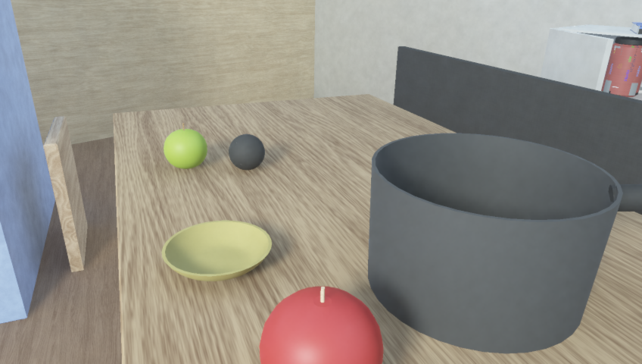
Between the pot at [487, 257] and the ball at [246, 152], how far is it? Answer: approx 0.415 m
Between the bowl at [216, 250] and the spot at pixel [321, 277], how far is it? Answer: approx 0.114 m
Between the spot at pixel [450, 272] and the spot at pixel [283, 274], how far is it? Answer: approx 0.170 m
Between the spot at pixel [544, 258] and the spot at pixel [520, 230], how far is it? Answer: approx 0.031 m
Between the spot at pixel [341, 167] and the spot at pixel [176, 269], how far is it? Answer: approx 0.352 m
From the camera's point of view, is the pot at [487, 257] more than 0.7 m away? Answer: no
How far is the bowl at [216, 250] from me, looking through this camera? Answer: The depth is 0.480 m.
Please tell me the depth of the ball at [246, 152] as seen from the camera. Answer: It's 0.665 m away.
